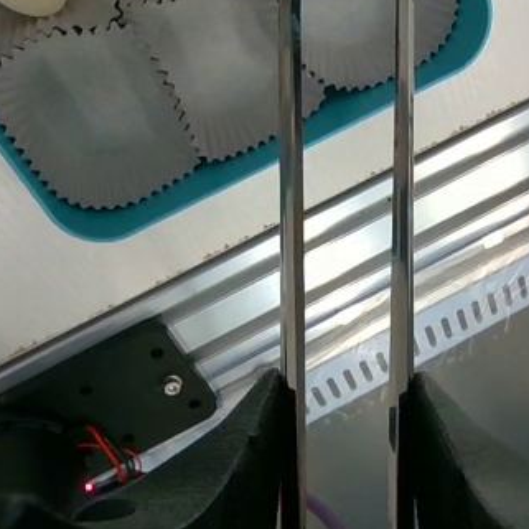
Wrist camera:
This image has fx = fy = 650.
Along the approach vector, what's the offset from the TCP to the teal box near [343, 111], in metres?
0.152 m
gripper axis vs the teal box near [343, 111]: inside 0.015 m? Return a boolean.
false
